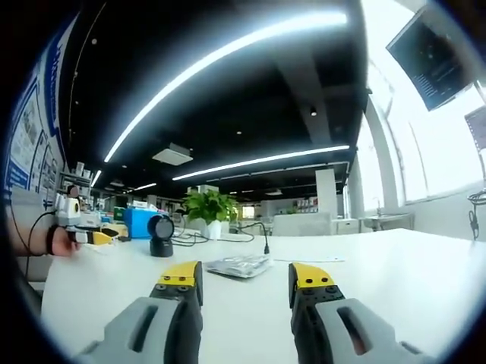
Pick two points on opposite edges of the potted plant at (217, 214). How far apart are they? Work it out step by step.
True size ≈ 29.2 cm
Edge pixels: (187, 214), (235, 214)
Size in pixels = 235 - 187 = 48 px
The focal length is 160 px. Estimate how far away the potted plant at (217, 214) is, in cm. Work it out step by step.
Depth = focal length · true size / size in pixels = 160 · 29.2 / 48 = 97.3 cm
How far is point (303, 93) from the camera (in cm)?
220.0
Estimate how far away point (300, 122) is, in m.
2.941
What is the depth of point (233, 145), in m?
3.816
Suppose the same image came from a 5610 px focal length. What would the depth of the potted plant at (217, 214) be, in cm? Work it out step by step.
Depth = focal length · true size / size in pixels = 5610 · 29.2 / 48 = 3412.8 cm
